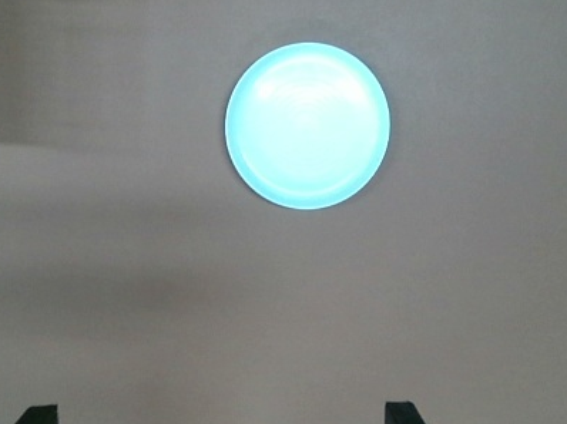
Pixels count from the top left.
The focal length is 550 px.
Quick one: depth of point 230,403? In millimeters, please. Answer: Estimated at 677 millimeters.
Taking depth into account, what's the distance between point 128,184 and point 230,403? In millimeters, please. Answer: Roughly 295 millimeters in a straight line.
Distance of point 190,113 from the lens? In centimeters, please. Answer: That's 61.9 centimeters.
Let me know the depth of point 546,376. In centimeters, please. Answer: Estimated at 70.2 centimeters.
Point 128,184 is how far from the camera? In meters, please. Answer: Point 128,184 sits about 0.626 meters away.
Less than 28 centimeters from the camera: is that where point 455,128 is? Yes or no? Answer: No.
